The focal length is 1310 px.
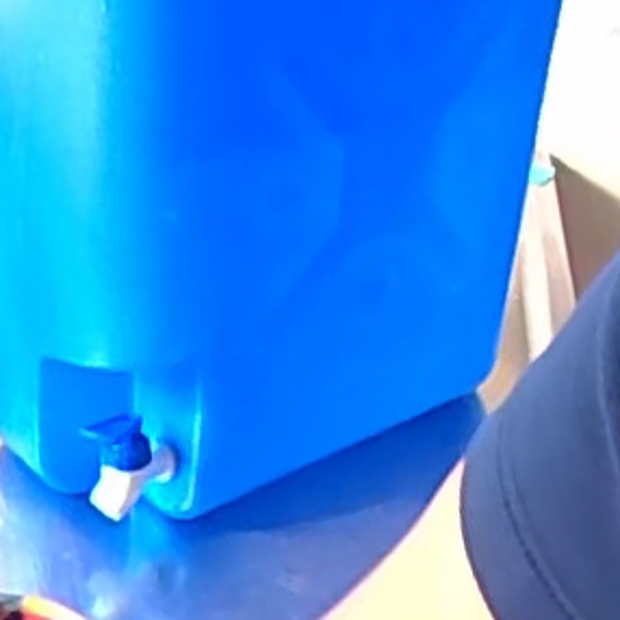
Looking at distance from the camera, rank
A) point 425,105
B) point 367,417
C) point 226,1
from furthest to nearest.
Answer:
point 367,417 > point 425,105 > point 226,1

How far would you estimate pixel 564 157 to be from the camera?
48.32 inches

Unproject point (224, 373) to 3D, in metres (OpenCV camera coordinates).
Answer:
(-0.045, 0.033, 0.686)

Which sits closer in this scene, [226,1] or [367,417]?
[226,1]

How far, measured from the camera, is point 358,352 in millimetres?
753

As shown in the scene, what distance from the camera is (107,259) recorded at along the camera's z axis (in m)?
0.62

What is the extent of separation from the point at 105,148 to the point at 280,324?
14.8 centimetres

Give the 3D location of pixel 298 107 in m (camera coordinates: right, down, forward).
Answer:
(-0.006, -0.098, 0.631)

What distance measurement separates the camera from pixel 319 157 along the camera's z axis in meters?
0.66

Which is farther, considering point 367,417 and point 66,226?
point 367,417

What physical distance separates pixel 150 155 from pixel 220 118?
3.6 centimetres

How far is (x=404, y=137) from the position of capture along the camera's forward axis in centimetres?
69.5

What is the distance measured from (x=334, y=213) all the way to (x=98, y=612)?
0.822 ft

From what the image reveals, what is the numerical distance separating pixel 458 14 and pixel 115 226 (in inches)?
8.53

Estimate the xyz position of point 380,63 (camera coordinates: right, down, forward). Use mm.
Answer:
(35, -124, 661)

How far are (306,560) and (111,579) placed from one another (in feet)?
0.36

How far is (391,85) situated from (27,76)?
0.18 metres

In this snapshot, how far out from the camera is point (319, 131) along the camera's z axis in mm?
650

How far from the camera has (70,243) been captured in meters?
0.62

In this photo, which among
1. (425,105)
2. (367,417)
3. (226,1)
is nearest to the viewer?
(226,1)

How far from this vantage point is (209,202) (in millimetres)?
617

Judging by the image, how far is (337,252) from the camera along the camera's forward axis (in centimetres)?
69.3

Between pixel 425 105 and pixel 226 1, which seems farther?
pixel 425 105
